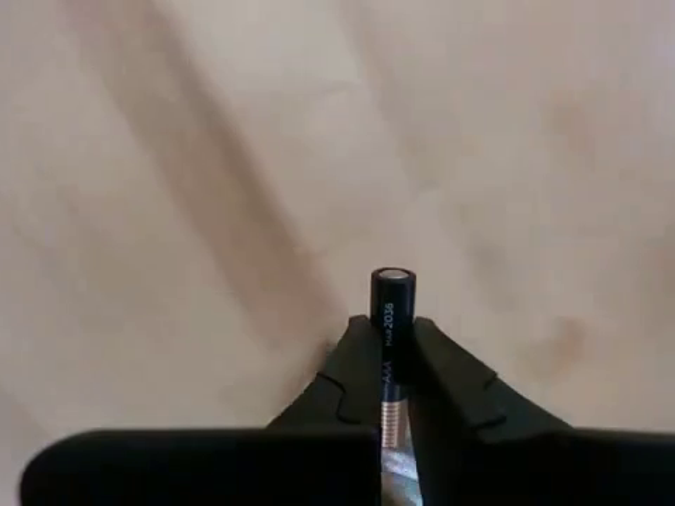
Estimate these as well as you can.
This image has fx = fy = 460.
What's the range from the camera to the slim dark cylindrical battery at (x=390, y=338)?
Roughly 9.5cm.
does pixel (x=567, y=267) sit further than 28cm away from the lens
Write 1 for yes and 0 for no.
0
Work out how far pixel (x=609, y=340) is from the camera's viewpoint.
Roughly 18.5cm.
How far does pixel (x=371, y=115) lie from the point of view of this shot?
Roughly 14.1cm.
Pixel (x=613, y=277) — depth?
Roughly 17.8cm.
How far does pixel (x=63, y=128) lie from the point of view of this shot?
Roughly 12.2cm.
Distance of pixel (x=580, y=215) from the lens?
Roughly 16.8cm.
